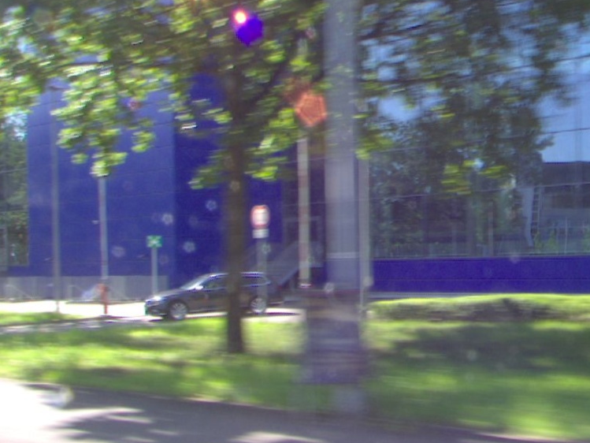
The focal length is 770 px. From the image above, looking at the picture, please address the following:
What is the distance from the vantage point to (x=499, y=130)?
1748 cm

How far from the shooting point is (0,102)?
17595 millimetres

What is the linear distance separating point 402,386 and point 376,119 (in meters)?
10.5

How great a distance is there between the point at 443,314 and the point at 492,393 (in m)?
11.7

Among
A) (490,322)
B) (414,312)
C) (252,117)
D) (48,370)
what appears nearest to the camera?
(48,370)

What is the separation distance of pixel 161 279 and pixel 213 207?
4263mm

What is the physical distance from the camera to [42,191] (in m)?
46.1

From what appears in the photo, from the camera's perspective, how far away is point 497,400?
753 cm

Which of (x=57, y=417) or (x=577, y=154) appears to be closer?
(x=57, y=417)

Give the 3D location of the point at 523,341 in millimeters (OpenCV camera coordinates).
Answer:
(4385, 2208, 14324)

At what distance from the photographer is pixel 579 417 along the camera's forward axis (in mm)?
6587

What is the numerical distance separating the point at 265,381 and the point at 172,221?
29.6m

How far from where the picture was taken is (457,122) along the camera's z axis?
17474mm

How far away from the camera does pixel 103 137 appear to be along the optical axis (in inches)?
722

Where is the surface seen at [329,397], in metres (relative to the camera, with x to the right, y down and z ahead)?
(0.37, 1.78, 8.15)

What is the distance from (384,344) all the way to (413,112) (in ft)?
16.7

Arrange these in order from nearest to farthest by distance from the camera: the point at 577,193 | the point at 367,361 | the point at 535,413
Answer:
the point at 535,413, the point at 367,361, the point at 577,193

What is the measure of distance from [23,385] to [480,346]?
785 cm

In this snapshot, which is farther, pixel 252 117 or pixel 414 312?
pixel 414 312

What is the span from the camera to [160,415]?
832 centimetres

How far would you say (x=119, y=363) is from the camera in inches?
520

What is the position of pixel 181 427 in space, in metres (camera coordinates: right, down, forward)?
(-1.05, 1.90, 7.63)

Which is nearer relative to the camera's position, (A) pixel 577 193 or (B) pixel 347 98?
(B) pixel 347 98
